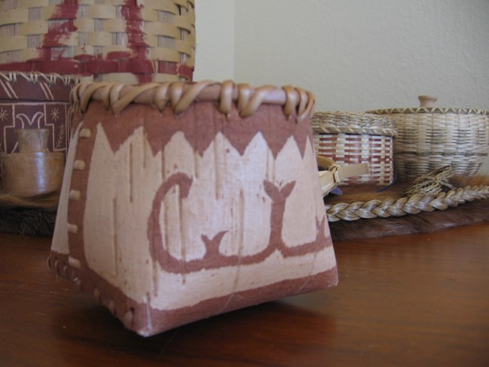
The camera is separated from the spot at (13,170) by 41 cm.
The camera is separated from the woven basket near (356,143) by 56 cm.
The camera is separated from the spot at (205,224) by 23 cm.
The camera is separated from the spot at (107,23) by 53 cm.
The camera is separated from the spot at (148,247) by 23 cm.
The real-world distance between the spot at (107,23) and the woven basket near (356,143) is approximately 20 cm.
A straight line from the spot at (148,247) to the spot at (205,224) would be 2 cm long.
